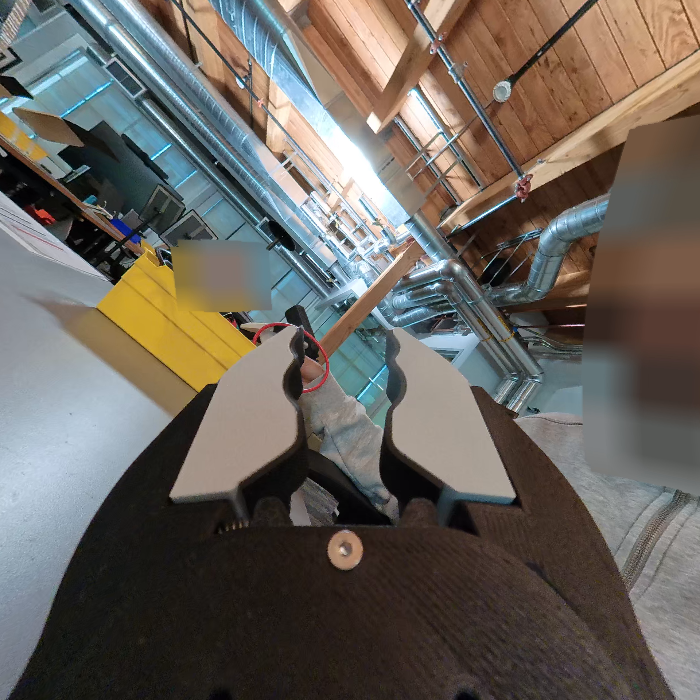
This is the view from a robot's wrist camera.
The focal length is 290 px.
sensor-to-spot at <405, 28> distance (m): 2.4
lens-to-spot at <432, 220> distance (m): 3.5
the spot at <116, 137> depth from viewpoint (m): 4.9
